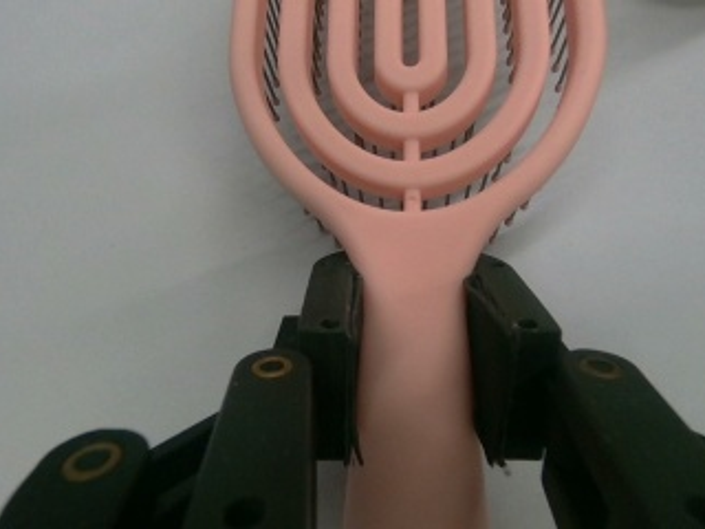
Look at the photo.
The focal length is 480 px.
1. Can you see whether the pink brush near (x=417, y=144) or point (x=653, y=208) is farther from the camera?
point (x=653, y=208)
2. Work out how far point (x=113, y=391) is from the camera's viewpoint.
11 cm
3. Which is nearer to us in this shot, point (x=615, y=252) or point (x=501, y=380)?
point (x=501, y=380)
4. What's the z-distance of point (x=351, y=148) from the camera?
8 cm
5. What depth would a depth sensor at the camera report for point (x=681, y=34)?
14 cm
6. Give the 3D distance separating point (x=653, y=208) and the pink brush near (x=417, y=144).
8 cm
